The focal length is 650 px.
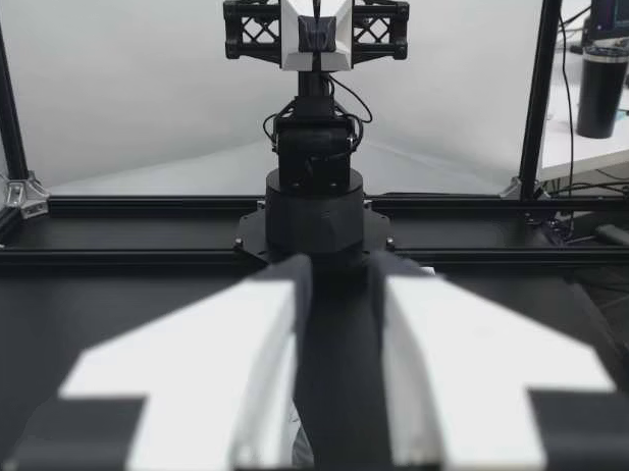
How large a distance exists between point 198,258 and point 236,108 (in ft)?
0.921

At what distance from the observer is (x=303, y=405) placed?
53.4 centimetres

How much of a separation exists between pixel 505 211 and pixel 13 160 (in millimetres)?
679

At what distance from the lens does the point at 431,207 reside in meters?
0.894

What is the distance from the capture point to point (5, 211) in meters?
0.863

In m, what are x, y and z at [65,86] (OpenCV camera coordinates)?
(-0.338, -0.204, 0.893)

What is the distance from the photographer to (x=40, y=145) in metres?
0.927

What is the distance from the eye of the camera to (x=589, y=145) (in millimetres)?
1088

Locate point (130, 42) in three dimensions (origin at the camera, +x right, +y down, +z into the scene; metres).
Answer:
(-0.246, -0.260, 0.877)

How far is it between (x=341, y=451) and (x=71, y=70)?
651 millimetres

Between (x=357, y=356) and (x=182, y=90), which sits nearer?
(x=357, y=356)

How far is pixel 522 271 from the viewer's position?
745mm

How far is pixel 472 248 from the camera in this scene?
2.520 feet

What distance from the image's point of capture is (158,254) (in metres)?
0.753

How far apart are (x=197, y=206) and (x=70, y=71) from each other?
0.248m

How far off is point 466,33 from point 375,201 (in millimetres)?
259

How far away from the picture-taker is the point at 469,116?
929 millimetres

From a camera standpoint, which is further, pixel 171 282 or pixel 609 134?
pixel 609 134

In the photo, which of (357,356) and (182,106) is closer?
(357,356)

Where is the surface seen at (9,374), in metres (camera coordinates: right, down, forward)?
(-0.268, 0.123, 0.581)

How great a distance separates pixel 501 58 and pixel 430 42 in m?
0.099
